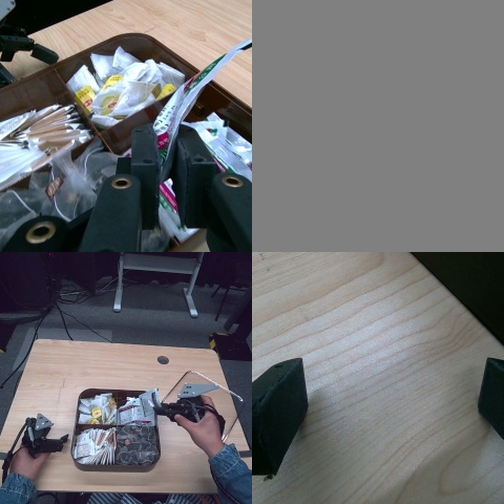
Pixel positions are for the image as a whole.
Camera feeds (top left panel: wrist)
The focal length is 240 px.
distance from camera to the surface at (151, 221)? Roughly is fine. Answer in a sentence.
Answer:
The depth of the surface at (151, 221) is 76 mm.
Work out how far the brown divided tray seen at (8, 98) is from the surface at (99, 160). Roughly is fine. Reply in plain English.
Answer:
Straight-line distance, the brown divided tray seen at (8, 98) to the surface at (99, 160): 164 mm.
depth from camera for the brown divided tray seen at (8, 98)
Roughly is fine. Answer in a sentence.
Answer:
Looking through the camera, the brown divided tray seen at (8, 98) is about 303 mm away.
What's the 3D distance the surface at (151, 221) to the surface at (5, 183)? Roughly is fine. Answer in a sentence.
Answer:
distance from the surface at (151, 221) to the surface at (5, 183) is roughly 188 mm
Which is nearer to us in this shot, the surface at (5, 183) or the surface at (183, 63)? Answer in a sentence.
Answer:
Looking at the surface at (5, 183) and the surface at (183, 63), the camera sits closer to the surface at (5, 183).
Identify the one closer to the camera: the surface at (144, 106) or the surface at (99, 160). Answer in a sentence.
Answer:
Weighing the surface at (144, 106) against the surface at (99, 160) for camera distance, the nearer is the surface at (99, 160).
From this vantage point, how far off is the surface at (151, 183)? Roughly is fine. Answer in a sentence.
Answer:
The surface at (151, 183) is at a depth of 74 mm.
